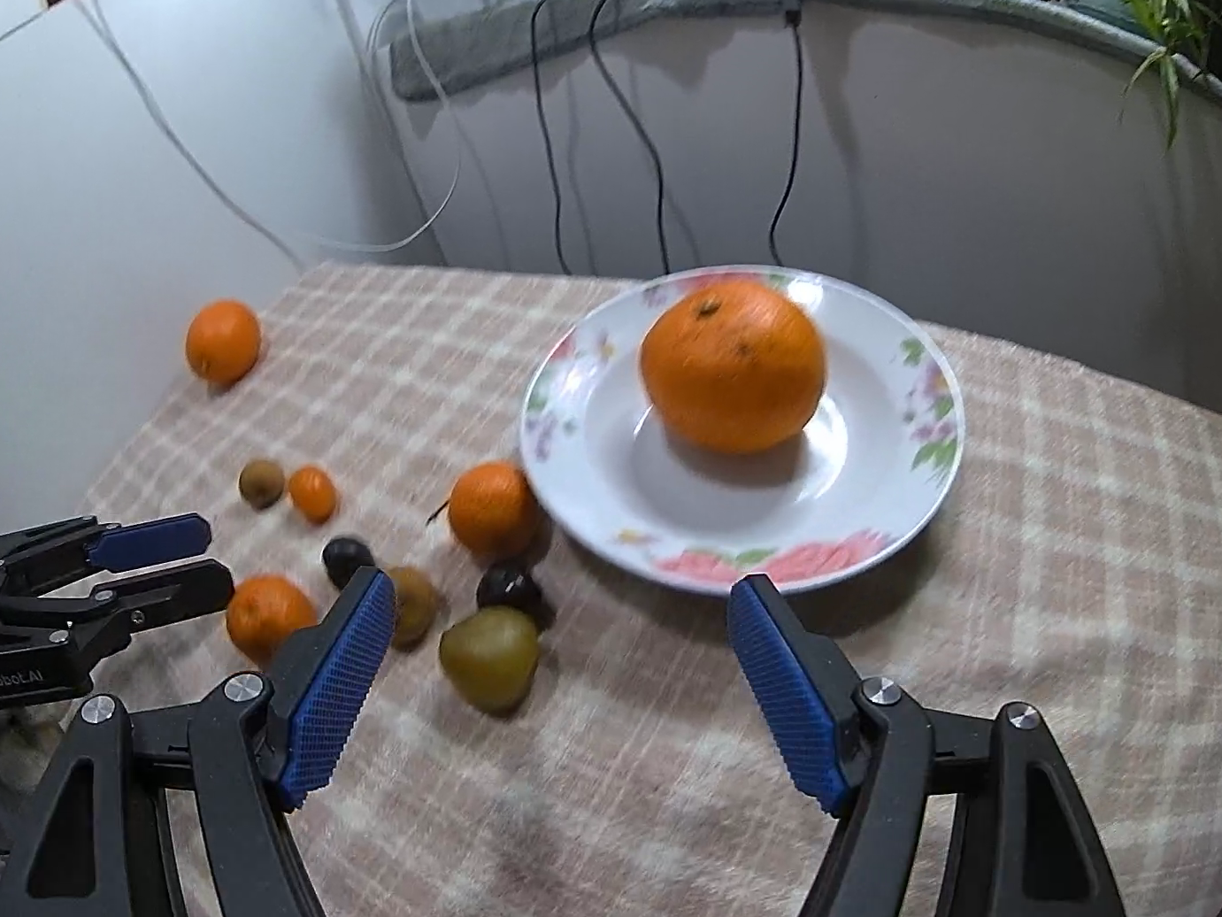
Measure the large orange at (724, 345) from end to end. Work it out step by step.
Actual size: about 6.4 cm
Edges: (697, 291), (774, 445)
Apparent size = sqrt((774 - 697)^2 + (445 - 291)^2) = 172 px
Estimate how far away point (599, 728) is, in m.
0.156
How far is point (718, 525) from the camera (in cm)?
19.4
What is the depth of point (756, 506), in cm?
19.6
